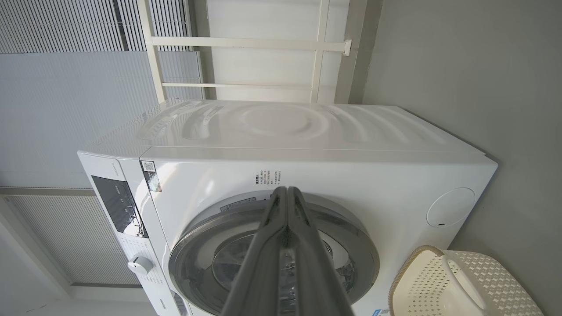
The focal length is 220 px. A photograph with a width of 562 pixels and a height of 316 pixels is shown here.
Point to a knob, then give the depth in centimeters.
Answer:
(140, 265), 41.1 centimeters

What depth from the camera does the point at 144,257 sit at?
0.423 metres

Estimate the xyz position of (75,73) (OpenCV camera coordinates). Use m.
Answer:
(-0.977, -0.407, 0.970)

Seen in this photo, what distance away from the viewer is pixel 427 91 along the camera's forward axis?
623 mm

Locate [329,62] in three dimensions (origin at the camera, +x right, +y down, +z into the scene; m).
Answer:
(0.256, -0.498, 1.093)

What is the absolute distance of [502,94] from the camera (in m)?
0.408

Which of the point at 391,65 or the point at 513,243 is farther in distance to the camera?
the point at 391,65

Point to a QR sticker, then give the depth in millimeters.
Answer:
[149, 168], 331 millimeters

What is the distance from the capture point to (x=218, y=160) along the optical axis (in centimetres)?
33.7

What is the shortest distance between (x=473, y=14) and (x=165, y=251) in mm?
849

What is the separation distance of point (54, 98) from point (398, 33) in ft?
5.275

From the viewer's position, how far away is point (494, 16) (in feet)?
1.347

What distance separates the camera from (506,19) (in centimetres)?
38.7

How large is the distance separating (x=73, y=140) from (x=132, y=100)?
446mm

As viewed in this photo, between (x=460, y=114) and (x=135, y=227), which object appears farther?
(x=460, y=114)

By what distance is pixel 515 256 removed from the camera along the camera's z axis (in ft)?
1.163

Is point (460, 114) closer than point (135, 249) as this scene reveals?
No

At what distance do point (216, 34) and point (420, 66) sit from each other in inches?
33.21

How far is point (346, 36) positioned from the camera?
3.341ft

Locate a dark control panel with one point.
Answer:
[116, 201]
